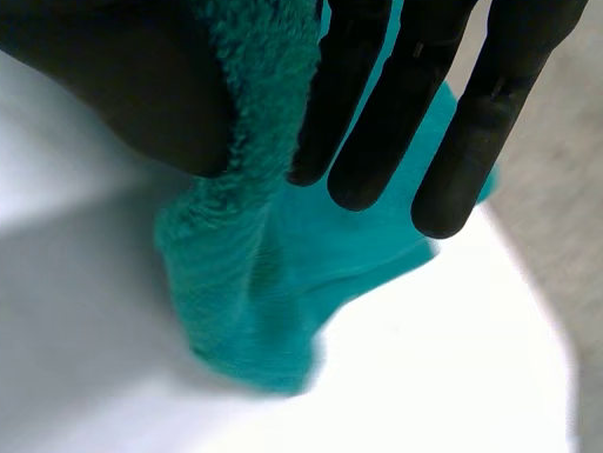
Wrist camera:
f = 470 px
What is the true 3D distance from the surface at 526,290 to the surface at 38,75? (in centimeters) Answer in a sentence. The estimated distance from the surface at 38,75 to the surface at 526,290 is 56.2 centimeters.
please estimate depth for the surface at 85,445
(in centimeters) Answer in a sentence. The distance between the lens and the surface at 85,445 is 15.8 centimeters.
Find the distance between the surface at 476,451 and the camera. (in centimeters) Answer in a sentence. The camera sees the surface at 476,451 at a depth of 32.5 centimeters.
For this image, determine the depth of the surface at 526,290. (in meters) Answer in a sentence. The range from the camera to the surface at 526,290 is 0.575 meters.
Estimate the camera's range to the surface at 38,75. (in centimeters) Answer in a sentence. The camera is separated from the surface at 38,75 by 20.9 centimeters.
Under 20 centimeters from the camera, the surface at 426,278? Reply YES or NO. NO
